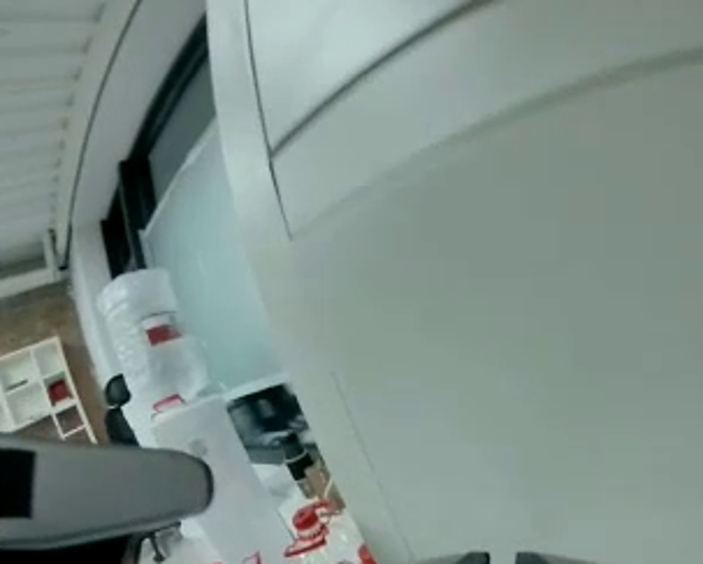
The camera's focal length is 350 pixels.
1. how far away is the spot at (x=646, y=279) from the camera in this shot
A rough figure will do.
5 centimeters
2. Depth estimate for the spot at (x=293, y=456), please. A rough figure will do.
120 centimeters
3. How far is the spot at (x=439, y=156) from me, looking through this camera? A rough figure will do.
8 centimeters
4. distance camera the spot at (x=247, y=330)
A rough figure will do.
174 centimeters
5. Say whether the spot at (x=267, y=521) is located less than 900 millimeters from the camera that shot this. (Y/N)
N
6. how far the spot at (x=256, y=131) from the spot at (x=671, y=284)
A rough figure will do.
14 centimeters
